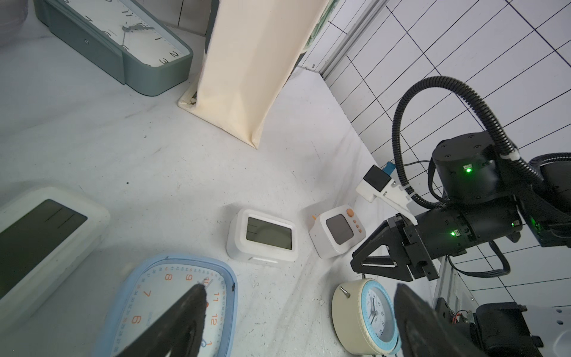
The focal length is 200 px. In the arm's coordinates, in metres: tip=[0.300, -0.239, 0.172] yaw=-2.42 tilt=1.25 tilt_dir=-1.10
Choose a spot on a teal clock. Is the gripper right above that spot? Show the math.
Teal clock: at (110, 30)
Spot straight below the gripper: (198, 326)
Offset right in the picture ≈ -0.197 m
Offset up in the picture ≈ 0.261 m
Picture right, in the arm's axes = (cos(yaw), sin(yaw)) = (cos(-2.42), sin(-2.42)) = (-0.751, -0.661)
Picture up, in the arm's axes = (-sin(yaw), cos(yaw)) = (0.661, -0.751)
Move = offset right × picture right + offset up × picture up = -0.197 × (-0.751, -0.661) + 0.261 × (0.661, -0.751) = (0.320, -0.066) m
New position = tip + move = (0.300, -0.239) + (0.320, -0.066) = (0.620, -0.305) m
Length of the move = √(0.320² + (-0.066)²) = 0.327 m
Lined up (within 0.02 m)? 0.327 ≥ 0.02, so no
